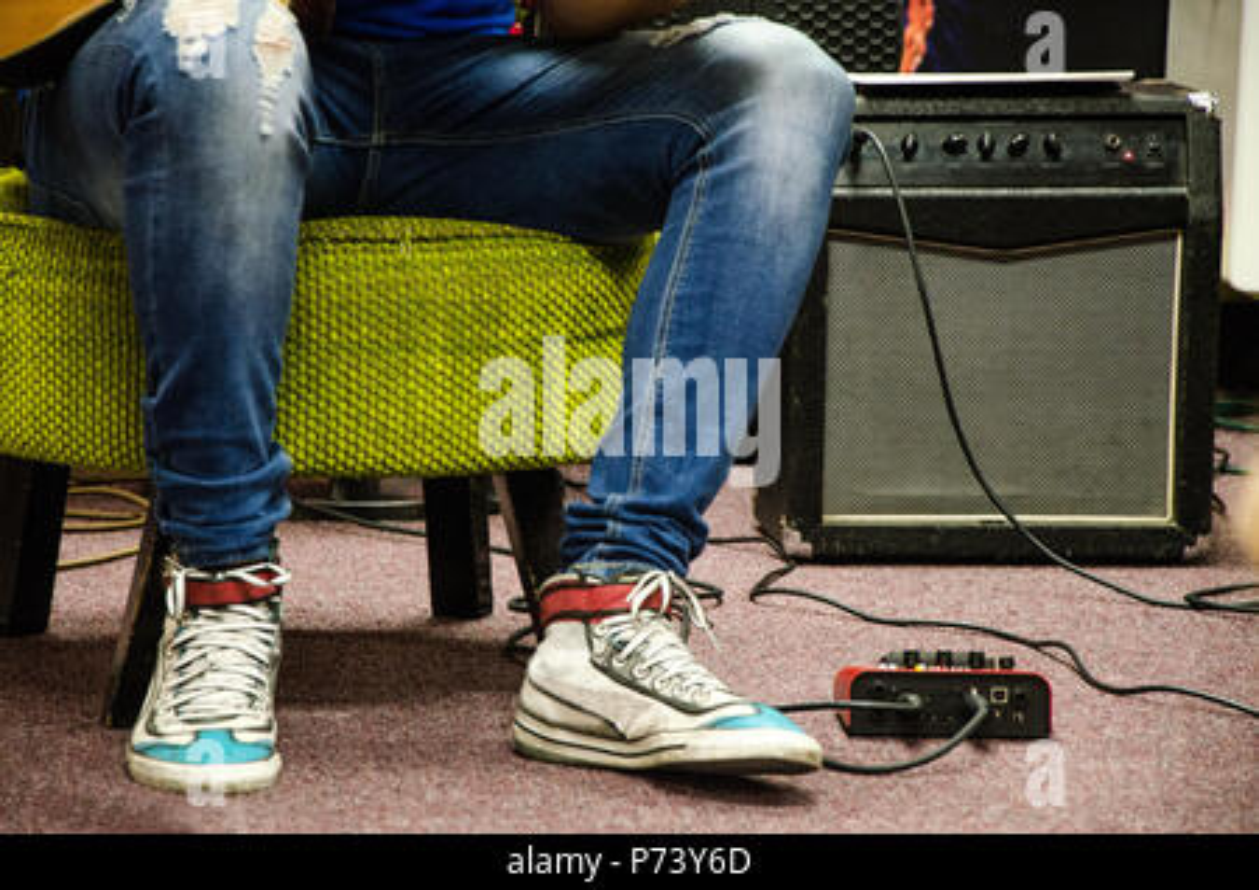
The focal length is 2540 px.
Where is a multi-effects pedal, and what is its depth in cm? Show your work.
Position in the image: (944, 695)
Edge pixels: (835, 692), (1050, 701)
Size in the image = sqrt((1050 - 835)^2 + (701 - 692)^2) = 215 px
Actual size: about 17.2 cm
Distance from the camera = focal length * actual size / size in the image = 2540 * 17.2 / 215 = 203.2 cm
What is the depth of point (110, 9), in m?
1.958
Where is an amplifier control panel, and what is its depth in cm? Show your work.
Position in the image: (1022, 152)
Edge pixels: (849, 155), (1182, 152)
Size in the image = sqrt((1182 - 849)^2 + (155 - 152)^2) = 333 px
Actual size: about 35.3 cm
Distance from the camera = focal length * actual size / size in the image = 2540 * 35.3 / 333 = 269.3 cm
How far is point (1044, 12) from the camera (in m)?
3.108
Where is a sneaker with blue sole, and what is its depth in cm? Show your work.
Position in the image: (642, 687)
Edge pixels: (541, 642), (818, 768)
Size in the image = sqrt((818 - 541)^2 + (768 - 642)^2) = 304 px
Actual size: about 23.4 cm
Distance from the camera = focal length * actual size / size in the image = 2540 * 23.4 / 304 = 195.5 cm
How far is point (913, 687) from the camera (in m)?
2.033
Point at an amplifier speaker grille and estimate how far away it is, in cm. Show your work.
Position in the image: (1008, 382)
Edge pixels: (826, 398), (1173, 368)
Size in the image = sqrt((1173 - 826)^2 + (398 - 368)^2) = 348 px
Actual size: about 37.5 cm
Distance from the camera = focal length * actual size / size in the image = 2540 * 37.5 / 348 = 273.7 cm
